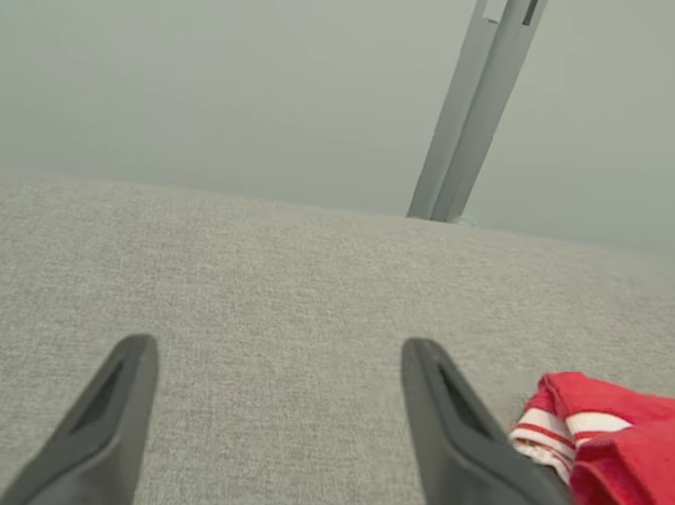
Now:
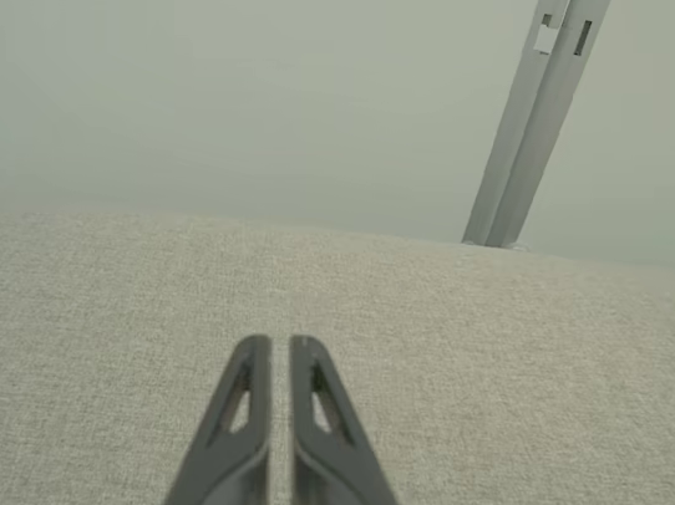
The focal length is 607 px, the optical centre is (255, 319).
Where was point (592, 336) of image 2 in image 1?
[540, 316]
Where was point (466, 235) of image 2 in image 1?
[412, 207]
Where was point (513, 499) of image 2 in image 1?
hidden
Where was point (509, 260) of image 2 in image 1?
[457, 235]
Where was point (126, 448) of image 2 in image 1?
[24, 450]
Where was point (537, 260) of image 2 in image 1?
[484, 235]
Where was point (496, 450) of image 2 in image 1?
hidden
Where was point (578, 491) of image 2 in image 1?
hidden
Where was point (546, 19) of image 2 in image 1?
out of view
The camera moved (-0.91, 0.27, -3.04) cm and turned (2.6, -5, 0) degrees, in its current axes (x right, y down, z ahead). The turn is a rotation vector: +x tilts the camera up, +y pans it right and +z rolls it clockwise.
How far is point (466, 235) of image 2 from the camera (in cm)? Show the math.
Match in image 1: (412, 207)
Lens distortion: small
With the camera's turn undone = (412, 207) rotated by (-2.6, 5, 0) degrees = (469, 233)
Parallax in x = 469 - 466 = 3 px, too small to triangulate
Estimated depth ≈ 75.7 cm
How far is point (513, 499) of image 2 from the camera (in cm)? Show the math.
Match in image 1: hidden, so can't triangulate
Estimated depth ≈ 23.4 cm
